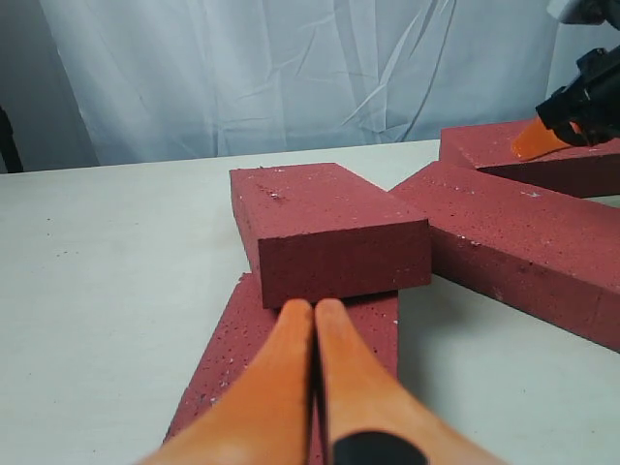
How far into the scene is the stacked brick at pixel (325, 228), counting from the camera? Estimated at 11.1 in.
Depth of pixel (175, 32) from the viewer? 26.0 in or so.
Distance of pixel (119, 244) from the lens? I'd say 20.0 in.
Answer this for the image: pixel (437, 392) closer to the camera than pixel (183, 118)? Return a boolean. true
